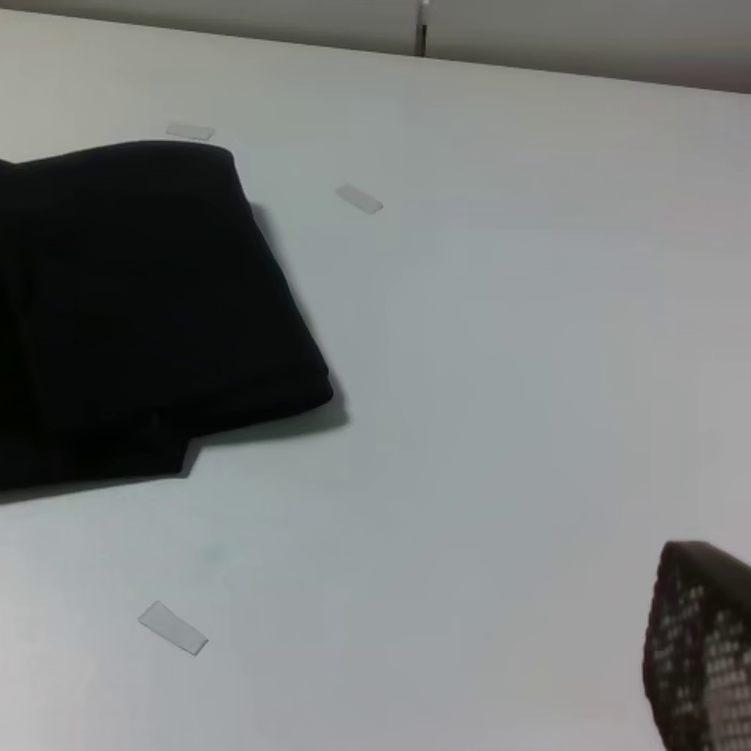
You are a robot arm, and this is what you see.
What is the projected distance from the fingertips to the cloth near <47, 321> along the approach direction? about 342 mm
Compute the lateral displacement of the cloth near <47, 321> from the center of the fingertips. left 102 mm
